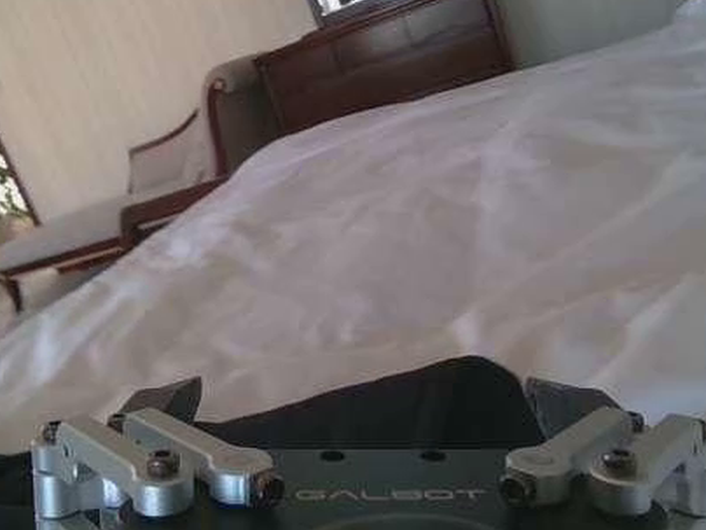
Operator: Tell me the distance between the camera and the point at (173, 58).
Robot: Depth: 388.7 centimetres.
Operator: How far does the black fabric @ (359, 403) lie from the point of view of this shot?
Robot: Roughly 34.3 centimetres from the viewpoint.
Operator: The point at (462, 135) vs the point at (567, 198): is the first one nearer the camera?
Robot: No
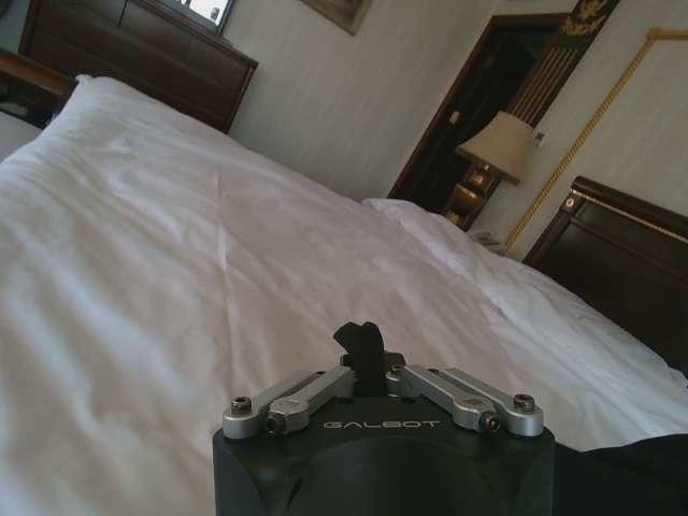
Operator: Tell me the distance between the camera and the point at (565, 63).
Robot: Depth: 258.9 centimetres.
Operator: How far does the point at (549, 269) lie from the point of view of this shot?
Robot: Roughly 222.5 centimetres from the viewpoint.
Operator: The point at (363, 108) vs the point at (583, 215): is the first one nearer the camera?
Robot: No
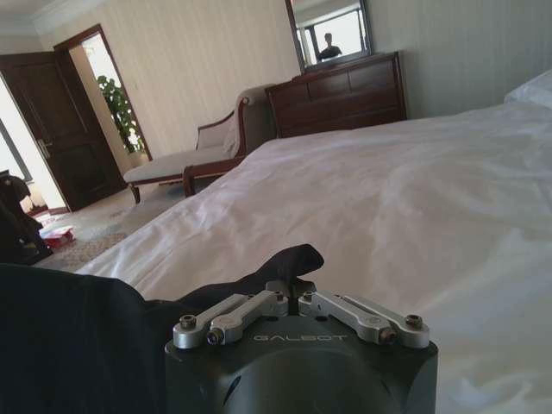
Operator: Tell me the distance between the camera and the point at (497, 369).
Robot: Depth: 29.6 centimetres.
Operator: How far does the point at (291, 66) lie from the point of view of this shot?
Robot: Roughly 338.8 centimetres from the viewpoint.
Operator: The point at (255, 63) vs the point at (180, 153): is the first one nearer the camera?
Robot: Yes
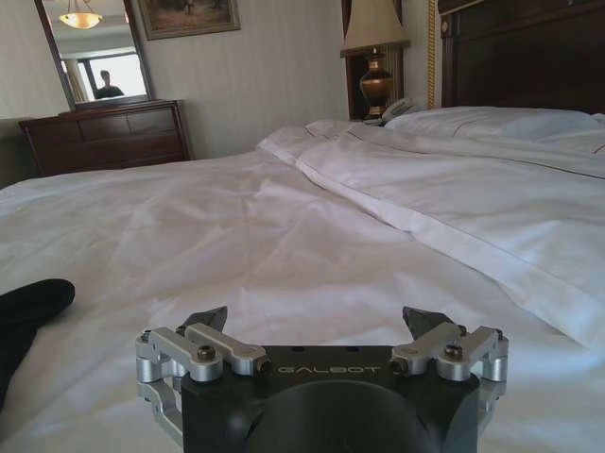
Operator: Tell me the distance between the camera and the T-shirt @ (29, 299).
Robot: Depth: 50.4 centimetres.
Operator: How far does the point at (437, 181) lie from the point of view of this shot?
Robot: Roughly 56.7 centimetres from the viewpoint.
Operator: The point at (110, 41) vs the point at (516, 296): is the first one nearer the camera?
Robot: No
